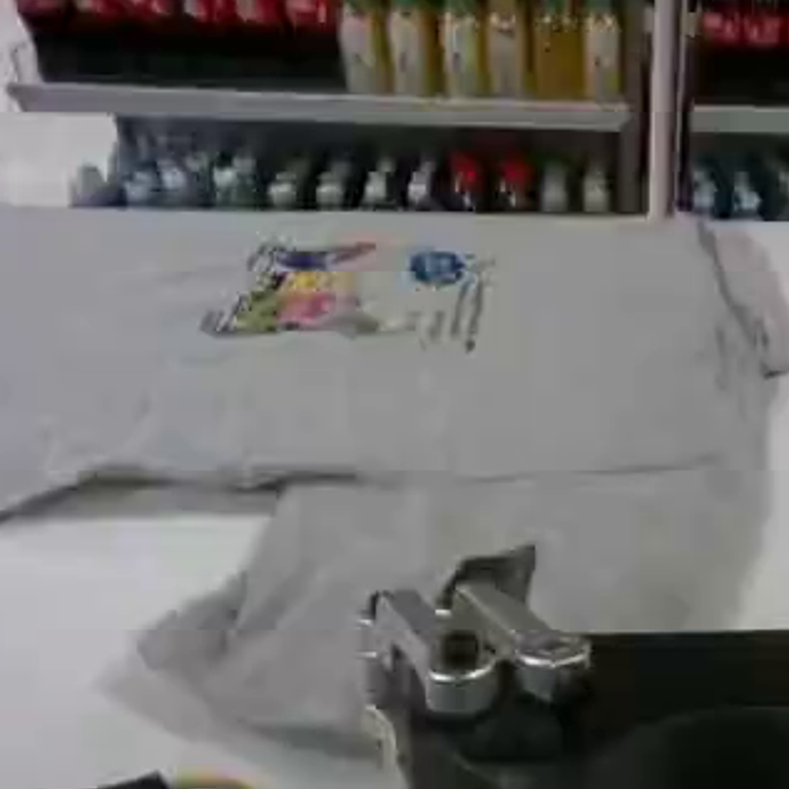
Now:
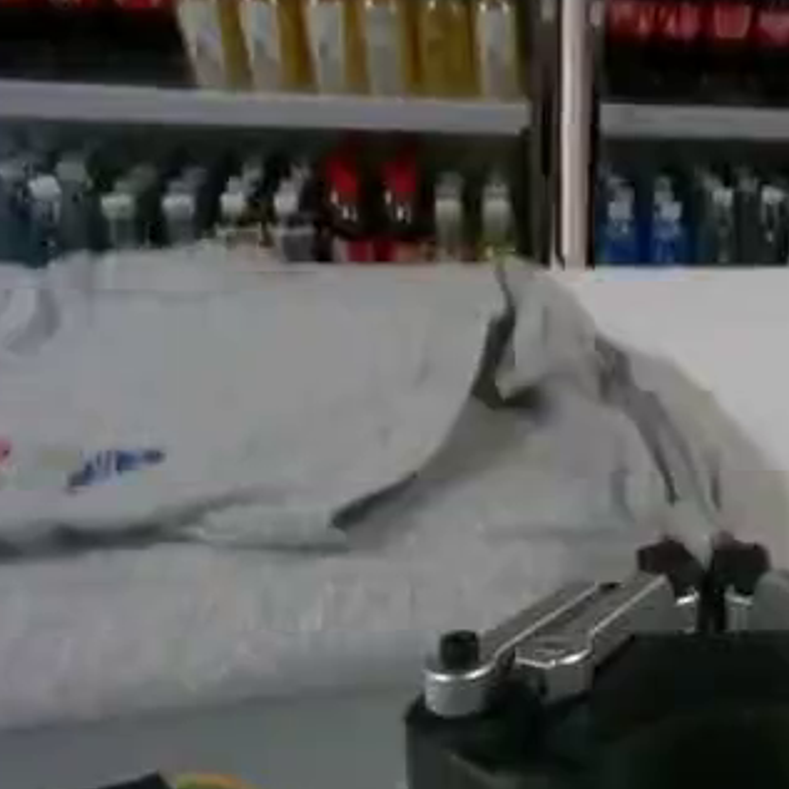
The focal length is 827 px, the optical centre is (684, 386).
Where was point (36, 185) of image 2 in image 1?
[218, 177]
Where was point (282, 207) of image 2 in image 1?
[414, 195]
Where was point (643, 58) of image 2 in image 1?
[729, 64]
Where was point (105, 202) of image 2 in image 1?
[272, 191]
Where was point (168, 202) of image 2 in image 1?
[320, 190]
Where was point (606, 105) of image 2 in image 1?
[695, 106]
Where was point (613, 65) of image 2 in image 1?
[703, 71]
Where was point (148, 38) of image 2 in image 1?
[315, 53]
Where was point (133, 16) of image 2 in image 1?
[304, 34]
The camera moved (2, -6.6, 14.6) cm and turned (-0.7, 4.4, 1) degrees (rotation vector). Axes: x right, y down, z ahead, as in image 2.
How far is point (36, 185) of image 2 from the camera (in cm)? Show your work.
In image 1: (218, 177)
Lens distortion: too large to triangulate
Depth by eye ≈ 107.4 cm
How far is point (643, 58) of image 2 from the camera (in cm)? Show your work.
In image 1: (729, 64)
Lens distortion: small
Without the rotation = (729, 64) rotated by (0.7, -4.4, -1) degrees = (660, 52)
Parallax in x = 660 - 643 = 17 px
Pixels from centre = 660 - 684 = -24 px
Depth = (focal length · move right - pixels from centre · move ahead) / parallax = (827 · 2 - (-24) · 14.6) / 17 = (1654 - (-350.4)) / 17 = 2004.4 / 17 = 117.9 cm
